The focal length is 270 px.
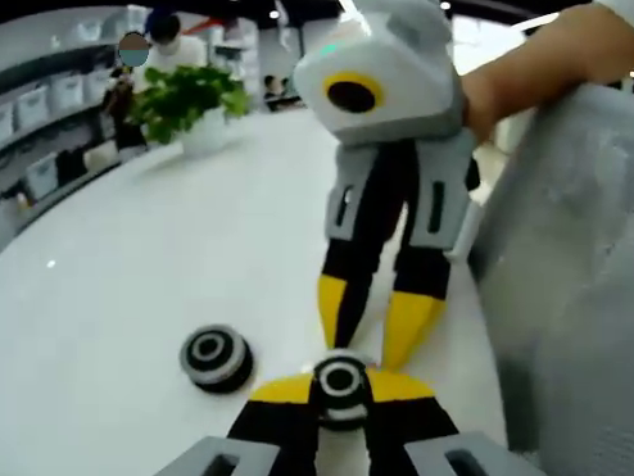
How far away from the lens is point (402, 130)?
0.412 ft

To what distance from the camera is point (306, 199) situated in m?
0.35

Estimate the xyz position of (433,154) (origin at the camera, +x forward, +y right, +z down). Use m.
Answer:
(0.125, 0.058, -0.043)

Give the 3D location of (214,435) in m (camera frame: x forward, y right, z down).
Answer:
(0.109, -0.056, 0.103)

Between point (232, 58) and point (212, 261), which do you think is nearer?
point (212, 261)

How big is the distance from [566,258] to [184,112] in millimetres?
805

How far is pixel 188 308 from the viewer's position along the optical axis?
0.644 feet

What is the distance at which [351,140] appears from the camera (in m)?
0.15

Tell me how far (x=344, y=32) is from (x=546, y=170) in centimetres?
19.3

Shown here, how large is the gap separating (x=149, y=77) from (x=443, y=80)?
2.751ft

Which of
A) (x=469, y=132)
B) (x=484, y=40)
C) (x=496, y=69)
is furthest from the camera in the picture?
(x=484, y=40)

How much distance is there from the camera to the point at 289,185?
1.336ft

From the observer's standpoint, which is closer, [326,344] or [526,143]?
[326,344]

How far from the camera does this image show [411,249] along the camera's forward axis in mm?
123

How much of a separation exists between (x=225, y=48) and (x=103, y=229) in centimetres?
377.4

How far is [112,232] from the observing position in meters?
0.35

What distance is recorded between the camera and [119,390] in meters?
0.13

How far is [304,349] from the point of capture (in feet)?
0.52

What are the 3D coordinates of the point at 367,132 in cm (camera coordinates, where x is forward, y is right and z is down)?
(13.6, 2.6, -5.6)

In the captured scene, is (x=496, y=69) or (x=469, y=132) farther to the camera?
(x=496, y=69)

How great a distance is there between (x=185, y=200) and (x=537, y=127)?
475 millimetres

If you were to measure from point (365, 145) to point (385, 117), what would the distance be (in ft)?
0.12

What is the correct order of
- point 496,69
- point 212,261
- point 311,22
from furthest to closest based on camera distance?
point 311,22
point 212,261
point 496,69
